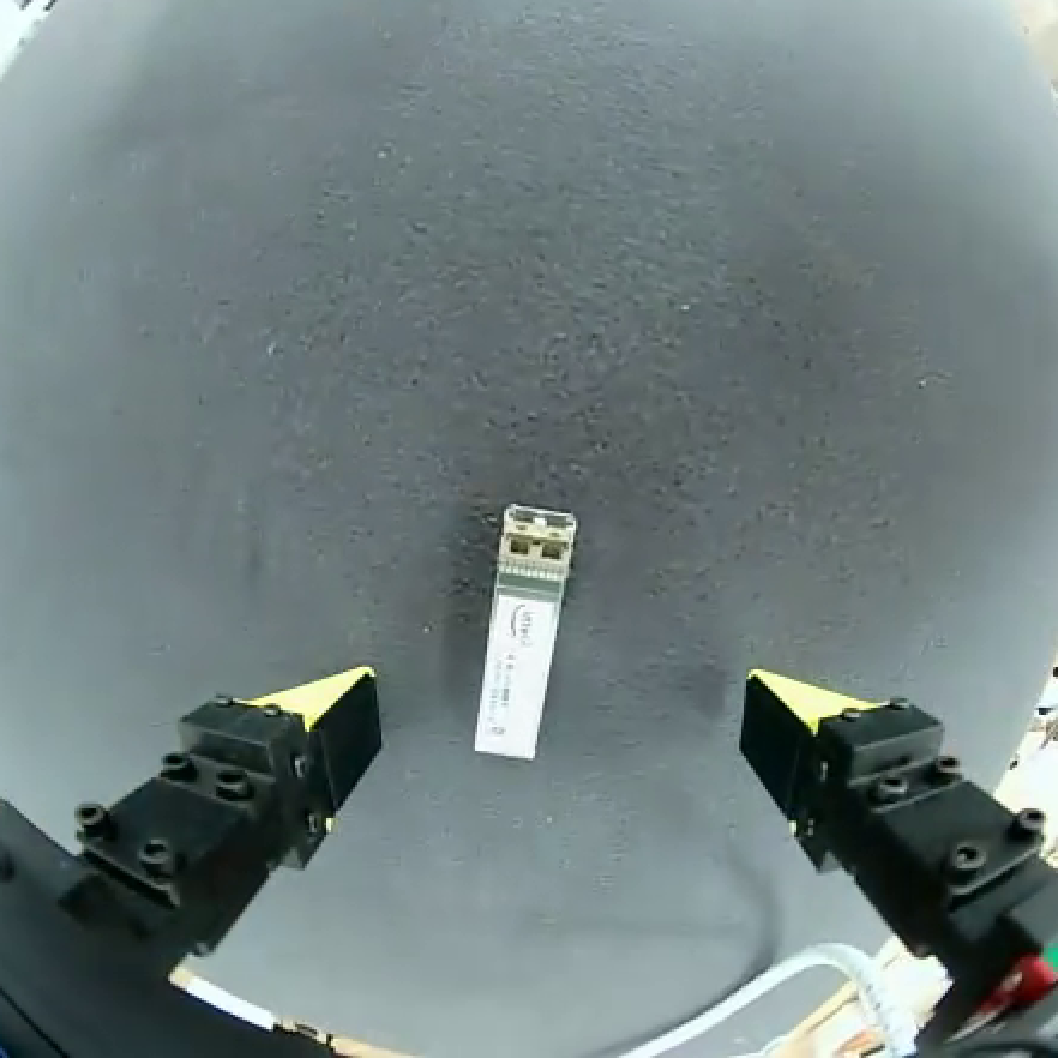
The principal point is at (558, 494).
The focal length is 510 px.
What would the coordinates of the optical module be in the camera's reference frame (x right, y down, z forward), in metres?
(-0.006, 0.028, 0.099)
